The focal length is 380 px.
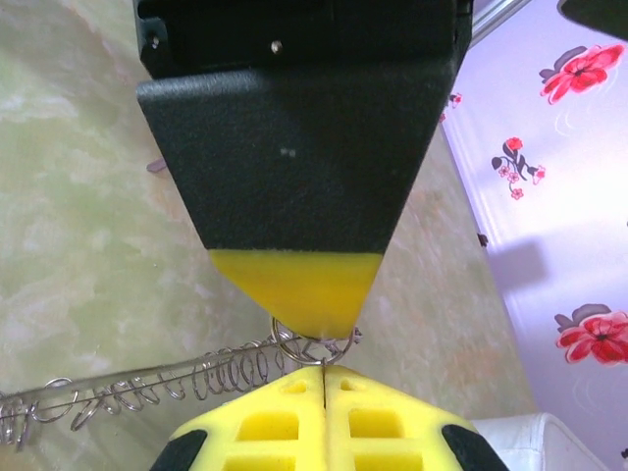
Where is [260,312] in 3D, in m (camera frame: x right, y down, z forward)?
(-0.046, 0.063, 0.315)

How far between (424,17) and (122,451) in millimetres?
256

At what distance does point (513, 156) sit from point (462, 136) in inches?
4.65

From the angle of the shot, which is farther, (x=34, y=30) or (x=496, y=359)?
(x=496, y=359)

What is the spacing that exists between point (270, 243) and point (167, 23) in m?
0.046

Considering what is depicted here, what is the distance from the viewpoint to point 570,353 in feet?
1.853

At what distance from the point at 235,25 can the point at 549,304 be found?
669 millimetres

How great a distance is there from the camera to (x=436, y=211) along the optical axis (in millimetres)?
605

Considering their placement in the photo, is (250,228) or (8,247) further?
(8,247)

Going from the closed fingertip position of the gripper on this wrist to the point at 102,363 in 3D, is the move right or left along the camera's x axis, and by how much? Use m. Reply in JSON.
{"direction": "left", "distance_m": 0.130}

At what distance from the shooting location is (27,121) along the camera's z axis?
0.835 ft

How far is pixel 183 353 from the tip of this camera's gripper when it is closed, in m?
0.197

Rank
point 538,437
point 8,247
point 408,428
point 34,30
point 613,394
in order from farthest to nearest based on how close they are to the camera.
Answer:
1. point 613,394
2. point 538,437
3. point 34,30
4. point 8,247
5. point 408,428

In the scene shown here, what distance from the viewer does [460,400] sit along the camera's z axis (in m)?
0.445

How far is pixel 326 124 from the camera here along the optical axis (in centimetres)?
6.3

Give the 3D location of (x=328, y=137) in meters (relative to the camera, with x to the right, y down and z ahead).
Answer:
(0.002, -0.016, 0.063)

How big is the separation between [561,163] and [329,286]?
27.01 inches

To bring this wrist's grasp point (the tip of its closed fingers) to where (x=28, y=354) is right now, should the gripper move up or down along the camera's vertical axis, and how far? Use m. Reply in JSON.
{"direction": "down", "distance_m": 0.028}

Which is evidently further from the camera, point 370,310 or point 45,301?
point 370,310

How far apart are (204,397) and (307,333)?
0.640 feet

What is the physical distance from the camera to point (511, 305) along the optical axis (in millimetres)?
640

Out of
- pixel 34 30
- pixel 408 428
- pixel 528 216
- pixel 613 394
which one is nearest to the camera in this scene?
pixel 408 428

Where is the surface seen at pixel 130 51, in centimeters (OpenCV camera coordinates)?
(-16.5, -16.3, 33.5)

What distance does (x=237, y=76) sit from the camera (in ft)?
0.217

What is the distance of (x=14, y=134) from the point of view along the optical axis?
24.6 centimetres

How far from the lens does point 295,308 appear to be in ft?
0.283

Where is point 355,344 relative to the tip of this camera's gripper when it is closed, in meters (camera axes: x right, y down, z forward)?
(0.036, 0.069, 0.279)
